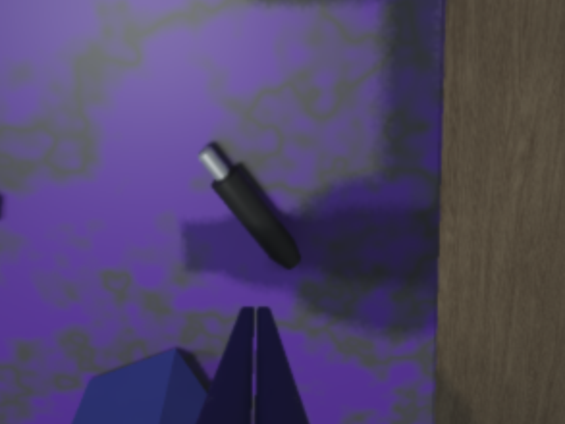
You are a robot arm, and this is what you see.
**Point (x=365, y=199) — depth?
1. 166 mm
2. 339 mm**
1

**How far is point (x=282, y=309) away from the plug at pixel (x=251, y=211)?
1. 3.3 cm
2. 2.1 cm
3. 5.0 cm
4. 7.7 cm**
3

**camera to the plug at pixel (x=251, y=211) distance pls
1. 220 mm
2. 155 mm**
2

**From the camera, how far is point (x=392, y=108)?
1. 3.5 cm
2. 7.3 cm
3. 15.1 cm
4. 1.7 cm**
3

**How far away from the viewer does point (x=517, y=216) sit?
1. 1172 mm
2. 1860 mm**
1

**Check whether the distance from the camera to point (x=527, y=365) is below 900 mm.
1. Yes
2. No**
2

